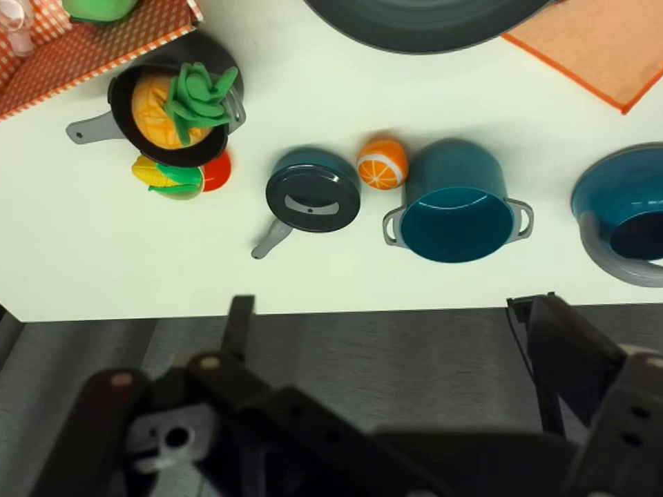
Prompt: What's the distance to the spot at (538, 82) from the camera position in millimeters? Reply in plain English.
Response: Along the camera's viewing axis, the spot at (538, 82) is 505 mm out.

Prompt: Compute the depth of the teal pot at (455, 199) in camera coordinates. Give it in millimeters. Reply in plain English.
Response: The distance from the camera to the teal pot at (455, 199) is 600 mm.

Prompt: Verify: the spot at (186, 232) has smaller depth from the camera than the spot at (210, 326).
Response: yes

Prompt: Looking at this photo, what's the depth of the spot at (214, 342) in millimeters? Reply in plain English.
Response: Judging by eye, the spot at (214, 342) is 1138 mm from the camera.

